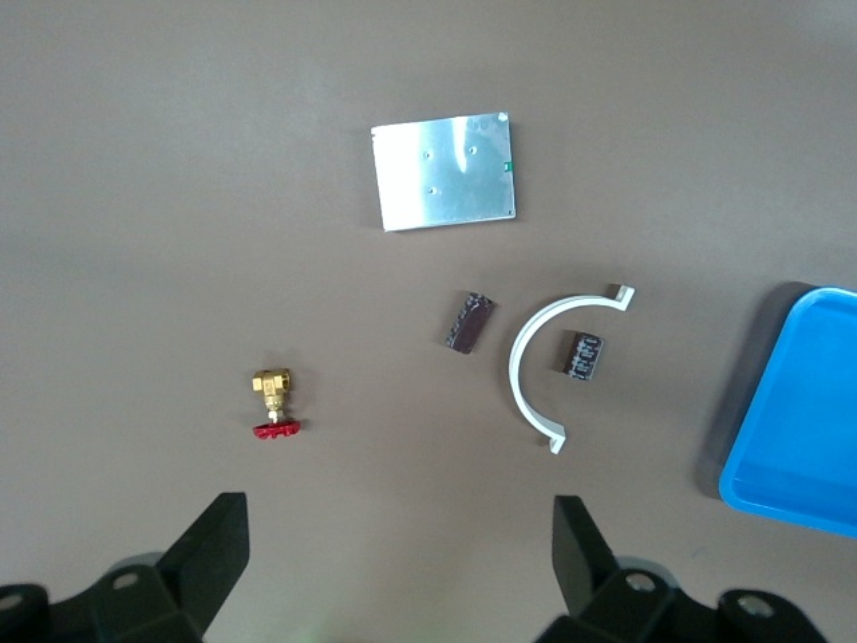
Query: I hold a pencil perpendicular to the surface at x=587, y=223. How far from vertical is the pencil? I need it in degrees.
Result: Approx. 0°
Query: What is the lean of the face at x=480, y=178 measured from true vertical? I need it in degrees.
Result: Approx. 89°
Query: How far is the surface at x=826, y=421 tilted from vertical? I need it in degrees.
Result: Approx. 90°
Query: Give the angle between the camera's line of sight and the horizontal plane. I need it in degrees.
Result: Approx. 77°
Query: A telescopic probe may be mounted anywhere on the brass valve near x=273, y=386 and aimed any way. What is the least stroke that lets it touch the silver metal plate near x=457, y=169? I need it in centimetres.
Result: Approx. 19.9 centimeters
